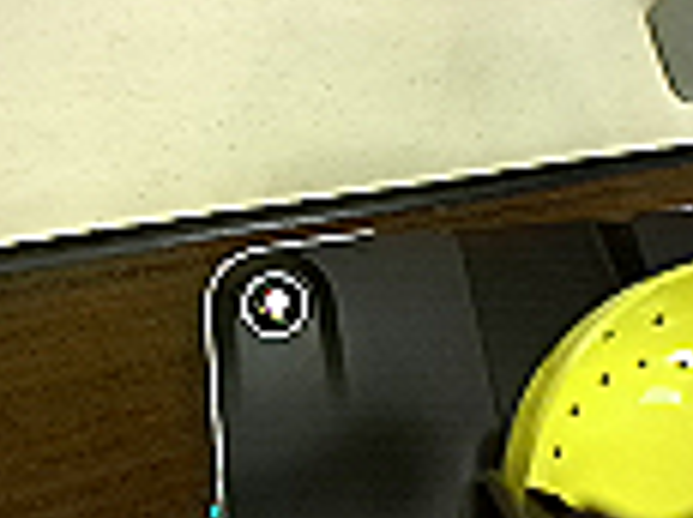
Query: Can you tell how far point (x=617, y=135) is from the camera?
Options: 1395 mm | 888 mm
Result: 888 mm
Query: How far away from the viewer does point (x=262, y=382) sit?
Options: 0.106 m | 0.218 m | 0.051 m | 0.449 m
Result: 0.449 m
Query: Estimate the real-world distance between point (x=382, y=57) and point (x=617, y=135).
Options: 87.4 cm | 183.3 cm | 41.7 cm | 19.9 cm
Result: 41.7 cm
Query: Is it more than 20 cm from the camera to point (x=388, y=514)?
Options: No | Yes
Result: Yes
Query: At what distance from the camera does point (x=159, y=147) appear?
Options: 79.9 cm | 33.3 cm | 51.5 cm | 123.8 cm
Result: 79.9 cm
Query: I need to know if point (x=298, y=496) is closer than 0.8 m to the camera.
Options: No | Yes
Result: Yes
